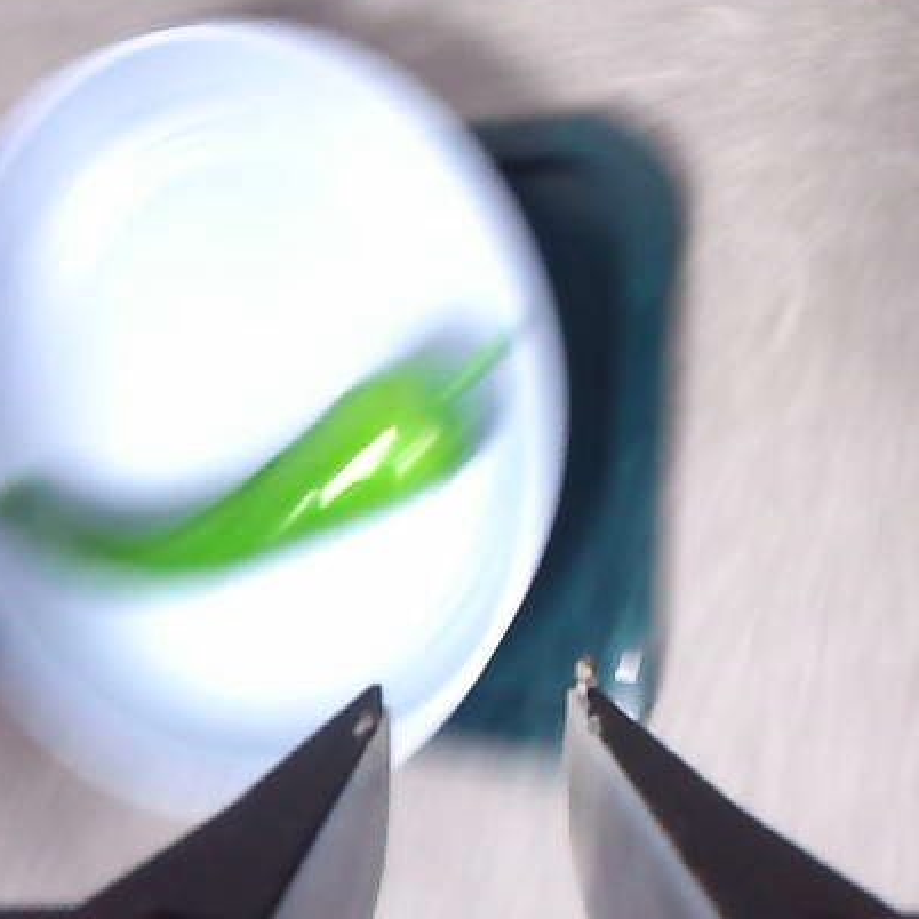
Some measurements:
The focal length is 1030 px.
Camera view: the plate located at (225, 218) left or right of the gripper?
Left!

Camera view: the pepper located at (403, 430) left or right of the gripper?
Left!

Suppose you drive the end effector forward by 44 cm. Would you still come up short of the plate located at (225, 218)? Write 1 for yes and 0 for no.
0

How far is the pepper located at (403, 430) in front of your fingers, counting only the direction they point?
Estimated 11.5 cm.

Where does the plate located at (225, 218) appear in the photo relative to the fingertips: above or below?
The plate located at (225, 218) appears above the fingertips in the photo.

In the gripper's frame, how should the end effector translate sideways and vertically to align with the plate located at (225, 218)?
Shift 6.8 cm left and 4.6 cm up.

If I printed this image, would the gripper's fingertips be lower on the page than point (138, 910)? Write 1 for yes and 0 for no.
0.

